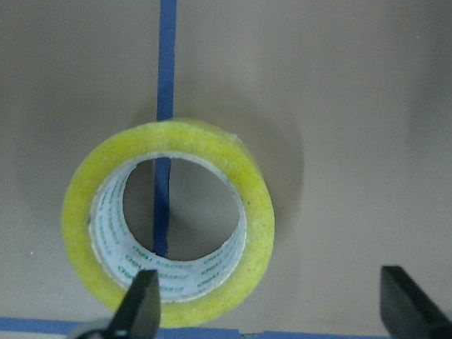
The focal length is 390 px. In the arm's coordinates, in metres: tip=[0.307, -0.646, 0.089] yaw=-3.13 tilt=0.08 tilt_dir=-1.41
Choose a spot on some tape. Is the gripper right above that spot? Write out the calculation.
Tape: at (201, 289)
Going straight down, the gripper lands at: (263, 248)
Gap right in the picture: about -0.033 m
Gap up in the picture: about -0.025 m
Picture right, in the arm's axes = (cos(yaw), sin(yaw)) = (cos(-3.13), sin(-3.13)) = (-1.000, -0.012)
Picture up, in the arm's axes = (-sin(yaw), cos(yaw)) = (0.012, -1.000)
Move = gap right * picture right + gap up * picture up = -0.033 * (-1.000, -0.012) + (-0.025) * (0.012, -1.000) = (0.033, 0.025) m
New position = tip + move = (0.307, -0.646) + (0.033, 0.025) = (0.340, -0.621) m
Distance to move = sqrt(0.033^2 + 0.025^2) = 0.041 m
Lined up (within 0.02 m)? 0.041 >= 0.02, so no
